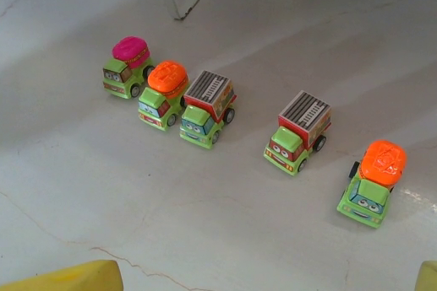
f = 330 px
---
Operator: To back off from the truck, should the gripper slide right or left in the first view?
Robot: Left.
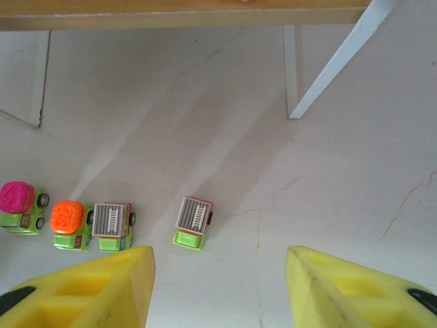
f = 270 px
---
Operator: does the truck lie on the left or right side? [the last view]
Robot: Left.
